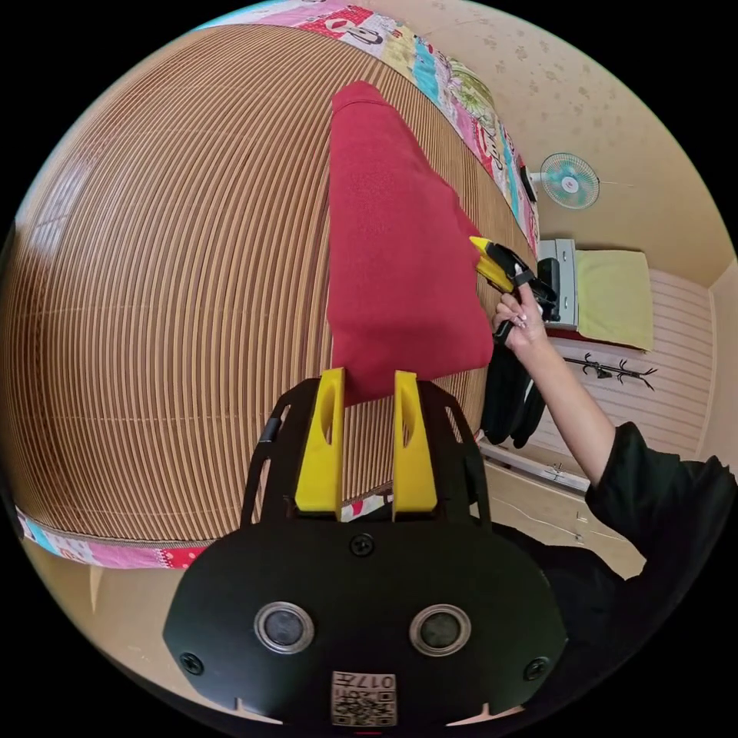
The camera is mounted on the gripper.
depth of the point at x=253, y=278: 17.5 cm
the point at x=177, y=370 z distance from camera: 14.6 cm
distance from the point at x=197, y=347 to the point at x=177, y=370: 2.8 cm
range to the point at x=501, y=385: 63.2 cm
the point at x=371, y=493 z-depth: 33.9 cm
